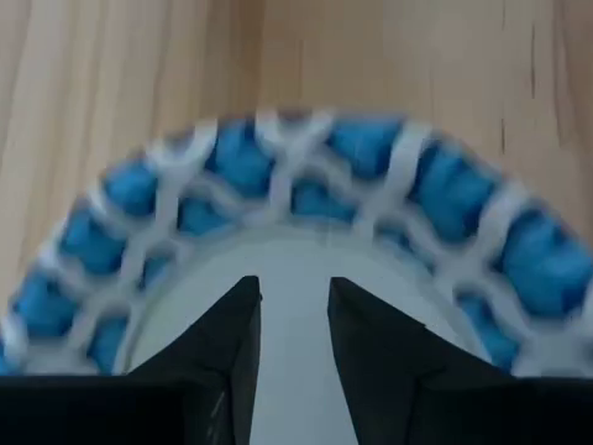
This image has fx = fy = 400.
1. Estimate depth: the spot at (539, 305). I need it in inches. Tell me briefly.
Depth: 3.6 inches.
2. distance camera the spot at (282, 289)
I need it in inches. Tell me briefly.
Roughly 5.9 inches from the viewpoint.
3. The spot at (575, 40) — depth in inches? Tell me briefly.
Around 5.7 inches.
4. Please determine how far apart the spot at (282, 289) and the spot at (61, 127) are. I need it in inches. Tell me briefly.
I'd say 5.7 inches.
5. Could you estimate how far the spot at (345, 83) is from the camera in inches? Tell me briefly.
Close to 6.4 inches.
